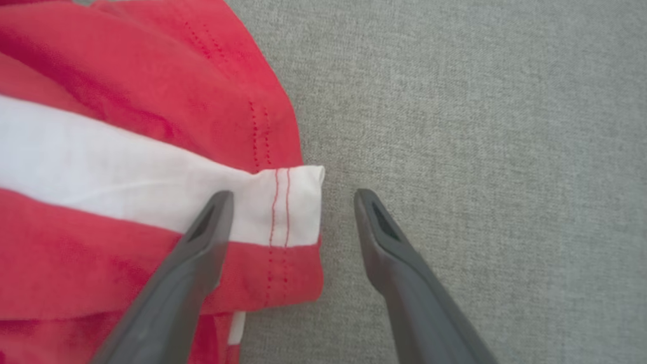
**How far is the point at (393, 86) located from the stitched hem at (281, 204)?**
71 mm

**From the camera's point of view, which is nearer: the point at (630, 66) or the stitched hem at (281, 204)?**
the stitched hem at (281, 204)

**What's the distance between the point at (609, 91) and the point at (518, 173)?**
70 mm

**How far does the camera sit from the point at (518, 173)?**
134 mm

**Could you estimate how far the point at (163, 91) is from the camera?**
106 mm

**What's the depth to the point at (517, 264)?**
124 mm

